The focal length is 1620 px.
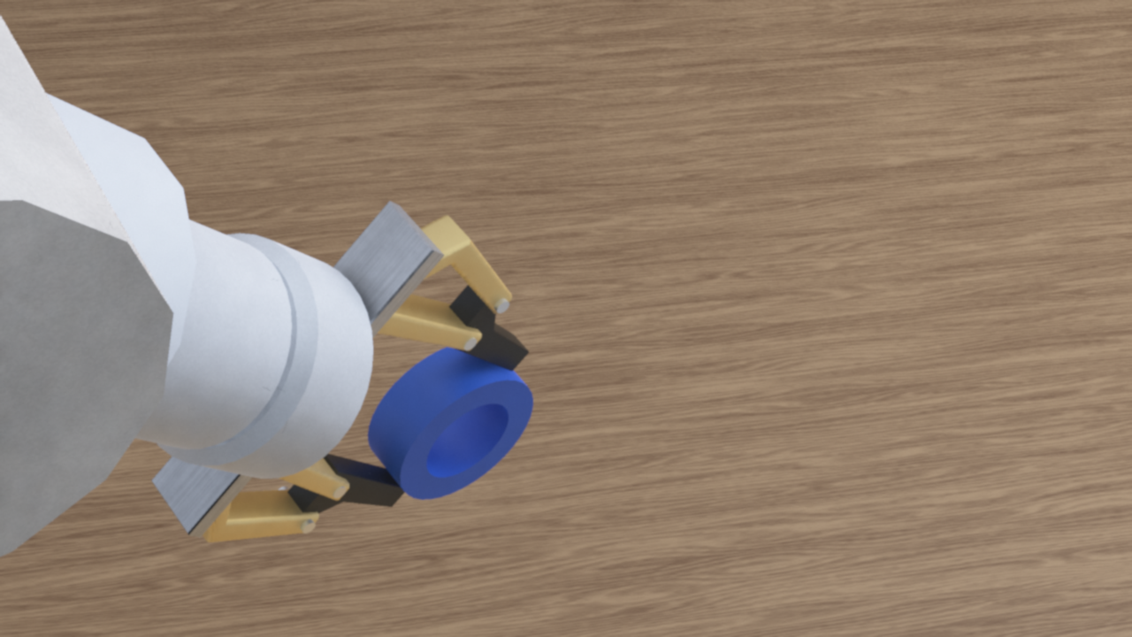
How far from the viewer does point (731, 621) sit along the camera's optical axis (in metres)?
1.62

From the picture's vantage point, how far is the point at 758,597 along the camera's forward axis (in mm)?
1642

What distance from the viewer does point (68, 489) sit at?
32.5cm

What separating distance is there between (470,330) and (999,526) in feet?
4.41

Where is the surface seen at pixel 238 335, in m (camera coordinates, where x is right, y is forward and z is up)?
(-0.079, 0.388, -0.004)

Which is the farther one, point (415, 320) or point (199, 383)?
point (415, 320)

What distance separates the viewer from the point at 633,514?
5.553 feet

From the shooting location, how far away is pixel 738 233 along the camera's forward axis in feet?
6.39

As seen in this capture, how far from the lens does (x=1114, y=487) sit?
1758mm

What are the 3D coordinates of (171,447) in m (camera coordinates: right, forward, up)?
(-0.103, 0.422, -0.034)

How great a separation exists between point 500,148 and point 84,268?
1736 mm

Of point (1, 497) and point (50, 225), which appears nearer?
point (50, 225)

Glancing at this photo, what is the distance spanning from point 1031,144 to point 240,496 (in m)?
1.76

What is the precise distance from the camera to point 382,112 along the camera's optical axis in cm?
202.9

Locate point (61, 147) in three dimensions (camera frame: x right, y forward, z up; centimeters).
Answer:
(-9.1, 29.1, 3.1)

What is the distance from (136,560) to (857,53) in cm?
115.1

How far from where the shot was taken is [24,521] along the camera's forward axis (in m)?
0.33

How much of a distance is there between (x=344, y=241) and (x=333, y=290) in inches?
58.46

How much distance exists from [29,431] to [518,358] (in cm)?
22.6

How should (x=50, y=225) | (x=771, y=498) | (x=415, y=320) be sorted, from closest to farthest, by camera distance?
1. (x=50, y=225)
2. (x=415, y=320)
3. (x=771, y=498)

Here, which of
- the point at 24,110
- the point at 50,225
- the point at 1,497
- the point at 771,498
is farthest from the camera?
the point at 771,498

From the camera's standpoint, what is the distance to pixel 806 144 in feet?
6.72

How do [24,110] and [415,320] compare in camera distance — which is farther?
[415,320]
